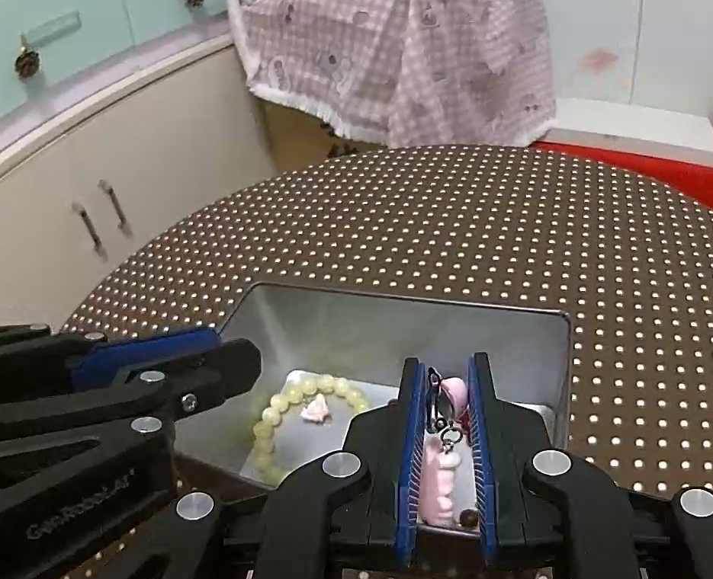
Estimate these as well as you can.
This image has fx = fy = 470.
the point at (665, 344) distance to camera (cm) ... 22
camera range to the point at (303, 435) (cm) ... 23
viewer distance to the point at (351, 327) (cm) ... 21
